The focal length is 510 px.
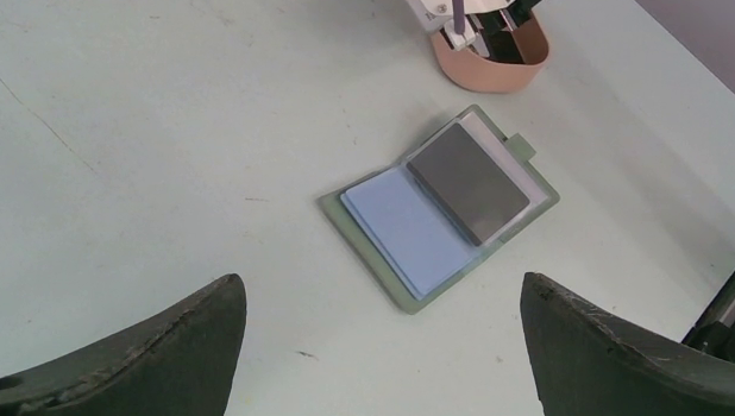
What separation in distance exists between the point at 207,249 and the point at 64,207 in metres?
0.089

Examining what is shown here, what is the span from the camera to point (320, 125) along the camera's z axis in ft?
1.343

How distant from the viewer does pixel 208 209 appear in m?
0.347

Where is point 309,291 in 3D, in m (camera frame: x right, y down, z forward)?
(-0.038, 0.055, 0.337)

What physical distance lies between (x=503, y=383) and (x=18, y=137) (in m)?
0.358

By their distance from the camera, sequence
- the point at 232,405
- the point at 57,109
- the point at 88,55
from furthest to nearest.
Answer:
the point at 88,55 → the point at 57,109 → the point at 232,405

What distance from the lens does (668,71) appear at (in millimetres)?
587

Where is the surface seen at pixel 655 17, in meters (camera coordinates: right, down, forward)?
(0.399, -0.264, 0.694)

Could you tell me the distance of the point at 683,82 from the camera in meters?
0.584

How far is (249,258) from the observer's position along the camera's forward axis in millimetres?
338

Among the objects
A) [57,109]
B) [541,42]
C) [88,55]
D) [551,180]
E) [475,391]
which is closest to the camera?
[475,391]

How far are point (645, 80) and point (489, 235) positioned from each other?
335mm

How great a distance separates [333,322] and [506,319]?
5.02 inches

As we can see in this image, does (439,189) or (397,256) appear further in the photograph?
(439,189)

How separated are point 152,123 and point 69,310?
0.142 meters

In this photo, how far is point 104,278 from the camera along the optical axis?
30.7cm

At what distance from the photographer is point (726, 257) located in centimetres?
45.9

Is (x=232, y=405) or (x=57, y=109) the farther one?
(x=57, y=109)

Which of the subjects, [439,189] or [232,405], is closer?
[232,405]

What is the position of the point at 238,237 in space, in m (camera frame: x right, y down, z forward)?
(-0.085, 0.020, 0.343)

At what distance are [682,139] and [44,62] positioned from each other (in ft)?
1.919

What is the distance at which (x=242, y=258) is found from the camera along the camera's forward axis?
337mm

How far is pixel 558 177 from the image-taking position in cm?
45.2
